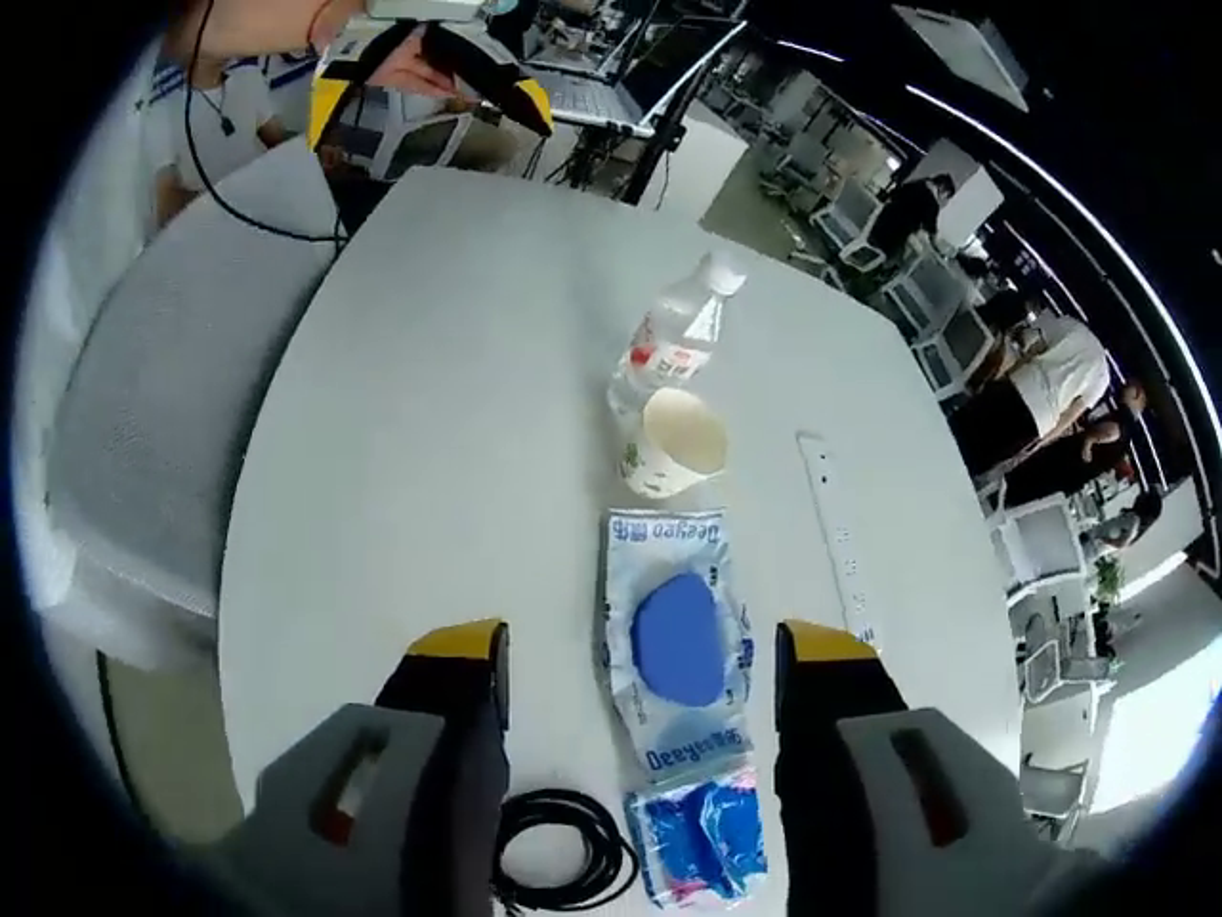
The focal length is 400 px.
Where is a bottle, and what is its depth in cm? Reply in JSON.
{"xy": [673, 344], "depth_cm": 28.9}
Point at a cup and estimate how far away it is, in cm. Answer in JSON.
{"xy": [673, 453], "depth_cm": 28.4}
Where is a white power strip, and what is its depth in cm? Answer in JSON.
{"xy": [833, 505], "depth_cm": 43.4}
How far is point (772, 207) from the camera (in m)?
3.393
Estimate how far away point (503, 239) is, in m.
0.449
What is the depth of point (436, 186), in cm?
46.6
